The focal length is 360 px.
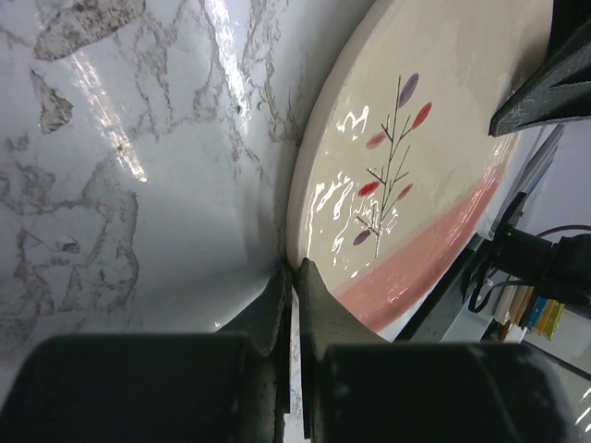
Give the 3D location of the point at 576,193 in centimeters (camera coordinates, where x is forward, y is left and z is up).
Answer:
(70.0, -54.0, 5.8)

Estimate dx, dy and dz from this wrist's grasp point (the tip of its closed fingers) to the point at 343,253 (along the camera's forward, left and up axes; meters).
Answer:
(0.023, -0.022, 0.004)

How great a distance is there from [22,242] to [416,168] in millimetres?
166

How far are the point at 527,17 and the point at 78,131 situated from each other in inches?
9.17

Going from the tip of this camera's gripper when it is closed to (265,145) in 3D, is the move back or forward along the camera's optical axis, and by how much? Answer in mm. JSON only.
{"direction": "back", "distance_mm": 30}

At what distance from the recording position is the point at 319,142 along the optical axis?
0.409ft

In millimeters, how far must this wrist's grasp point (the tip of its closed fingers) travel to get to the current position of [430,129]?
98

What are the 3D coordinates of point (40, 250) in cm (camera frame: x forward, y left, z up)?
(8.0, 5.8, -0.6)

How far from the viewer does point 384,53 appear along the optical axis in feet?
0.431

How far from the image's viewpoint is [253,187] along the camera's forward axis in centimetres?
12.3

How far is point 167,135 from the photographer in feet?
0.303

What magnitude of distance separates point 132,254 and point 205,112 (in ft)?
0.142

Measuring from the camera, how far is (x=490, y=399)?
0.030 meters

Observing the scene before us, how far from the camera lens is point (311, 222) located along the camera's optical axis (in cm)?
14.3

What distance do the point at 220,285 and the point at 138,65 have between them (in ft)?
0.248

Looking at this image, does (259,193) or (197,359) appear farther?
(259,193)

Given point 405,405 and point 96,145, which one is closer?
point 405,405

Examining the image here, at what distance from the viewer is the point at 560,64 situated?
0.194 meters

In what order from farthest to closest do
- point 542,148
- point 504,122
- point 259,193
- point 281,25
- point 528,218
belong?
1. point 528,218
2. point 542,148
3. point 504,122
4. point 259,193
5. point 281,25

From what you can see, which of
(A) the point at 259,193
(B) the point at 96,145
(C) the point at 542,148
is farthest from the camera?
(C) the point at 542,148

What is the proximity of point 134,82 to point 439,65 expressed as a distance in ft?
0.428

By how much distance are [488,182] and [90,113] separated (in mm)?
271

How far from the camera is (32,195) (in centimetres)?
7.5

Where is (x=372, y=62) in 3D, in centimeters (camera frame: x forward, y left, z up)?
(12.9, -2.6, 5.8)

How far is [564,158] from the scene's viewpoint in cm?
67.9

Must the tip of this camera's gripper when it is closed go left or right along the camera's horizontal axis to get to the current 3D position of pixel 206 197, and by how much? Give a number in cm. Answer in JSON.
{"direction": "left", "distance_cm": 2.7}
